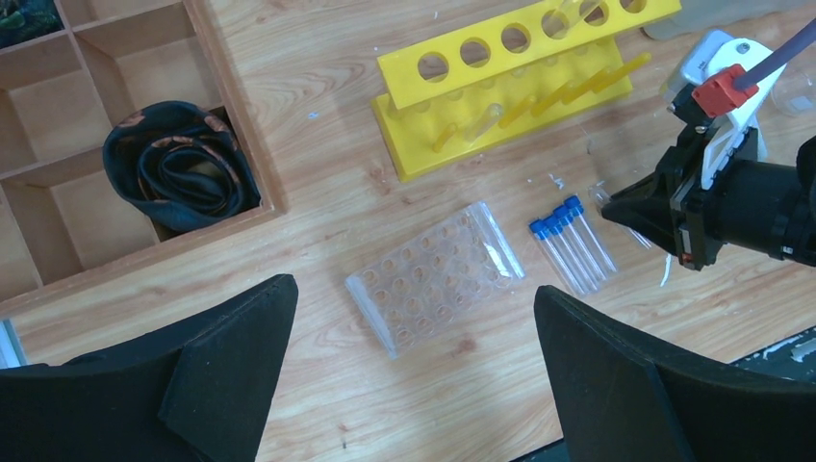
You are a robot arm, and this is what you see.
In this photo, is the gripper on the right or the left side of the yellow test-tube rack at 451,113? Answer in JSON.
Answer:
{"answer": "left"}
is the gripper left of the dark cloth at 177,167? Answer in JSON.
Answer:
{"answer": false}
